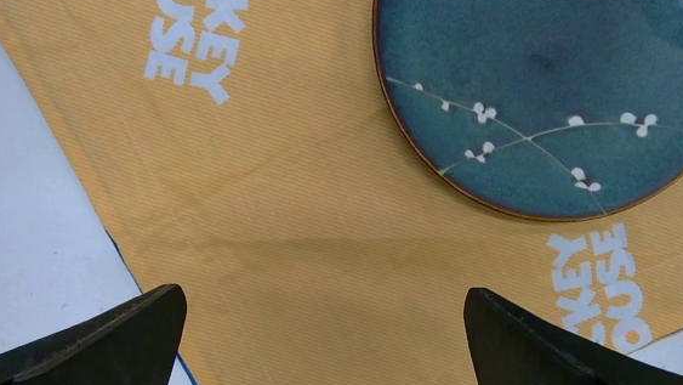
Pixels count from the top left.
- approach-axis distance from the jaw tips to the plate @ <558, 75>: 17.2 cm
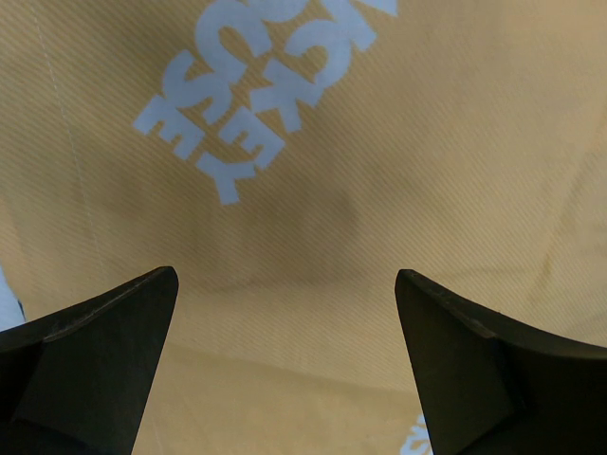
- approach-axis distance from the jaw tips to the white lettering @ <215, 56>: 5.8 cm
